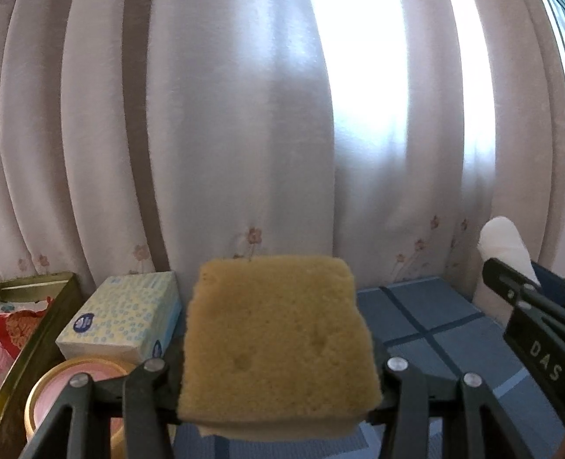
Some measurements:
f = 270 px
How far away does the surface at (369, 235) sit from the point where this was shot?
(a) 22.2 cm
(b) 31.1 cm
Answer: (b) 31.1 cm
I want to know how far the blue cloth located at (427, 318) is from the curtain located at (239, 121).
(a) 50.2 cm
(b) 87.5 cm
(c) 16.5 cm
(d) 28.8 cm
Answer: (d) 28.8 cm
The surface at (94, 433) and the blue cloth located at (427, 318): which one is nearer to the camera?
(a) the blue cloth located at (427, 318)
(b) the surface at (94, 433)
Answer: (b) the surface at (94, 433)
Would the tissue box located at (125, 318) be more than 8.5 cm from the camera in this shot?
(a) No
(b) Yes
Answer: (b) Yes
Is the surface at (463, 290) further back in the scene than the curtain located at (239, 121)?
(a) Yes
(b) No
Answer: (a) Yes
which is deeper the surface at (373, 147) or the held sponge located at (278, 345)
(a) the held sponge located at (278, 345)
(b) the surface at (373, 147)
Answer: (b) the surface at (373, 147)
